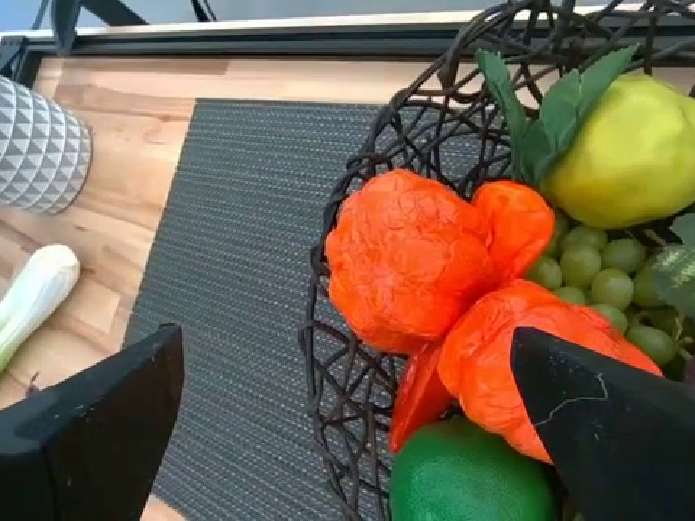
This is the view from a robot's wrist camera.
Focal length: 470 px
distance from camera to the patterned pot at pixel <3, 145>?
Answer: 17 inches
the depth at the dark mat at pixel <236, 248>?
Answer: 16 inches
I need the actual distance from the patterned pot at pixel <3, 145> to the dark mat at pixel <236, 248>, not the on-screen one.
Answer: 10 inches
